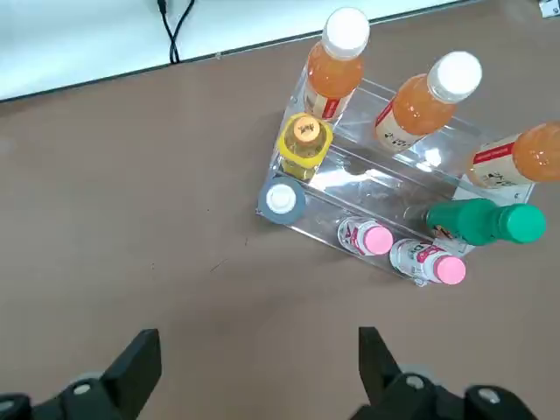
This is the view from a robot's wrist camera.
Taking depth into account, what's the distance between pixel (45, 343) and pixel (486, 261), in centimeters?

90

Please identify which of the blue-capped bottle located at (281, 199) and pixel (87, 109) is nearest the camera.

blue-capped bottle located at (281, 199)

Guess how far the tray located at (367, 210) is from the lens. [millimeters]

590

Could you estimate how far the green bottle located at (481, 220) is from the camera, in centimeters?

43

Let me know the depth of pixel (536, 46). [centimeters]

66

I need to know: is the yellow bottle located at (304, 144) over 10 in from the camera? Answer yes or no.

yes

